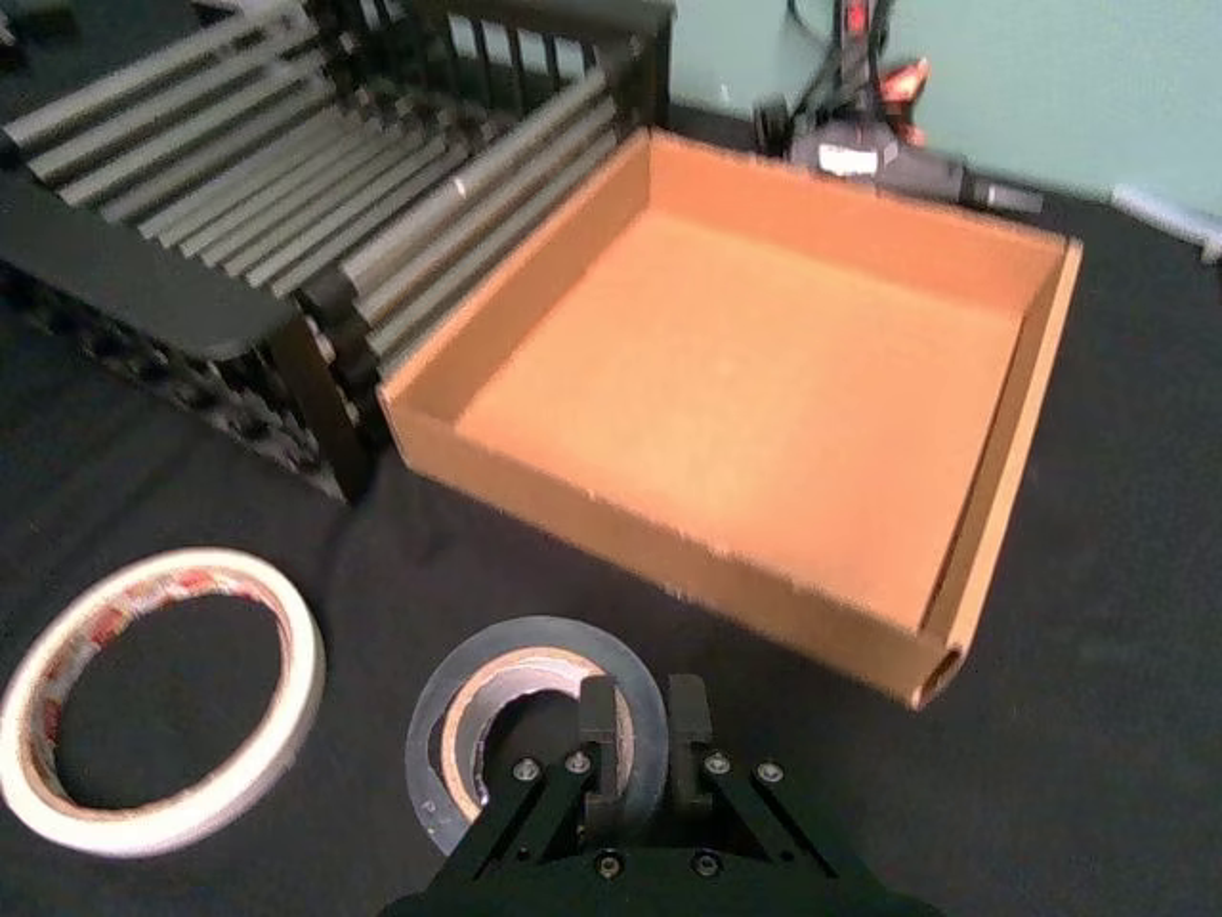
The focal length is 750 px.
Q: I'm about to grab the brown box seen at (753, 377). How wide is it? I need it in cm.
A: 20.2cm.
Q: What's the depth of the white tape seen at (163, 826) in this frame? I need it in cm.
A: 20.1cm.
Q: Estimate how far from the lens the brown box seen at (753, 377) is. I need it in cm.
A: 31.1cm.
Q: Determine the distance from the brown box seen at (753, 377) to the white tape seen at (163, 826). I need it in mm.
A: 250mm.
